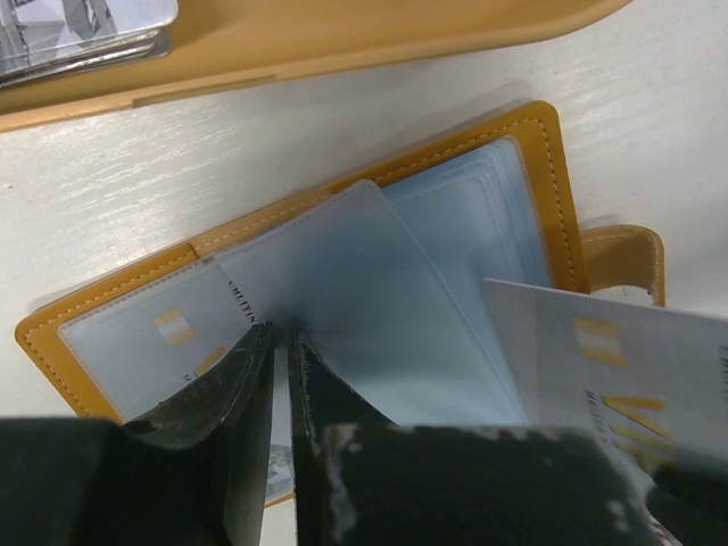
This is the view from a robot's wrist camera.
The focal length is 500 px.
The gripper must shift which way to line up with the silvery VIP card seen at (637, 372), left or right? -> right
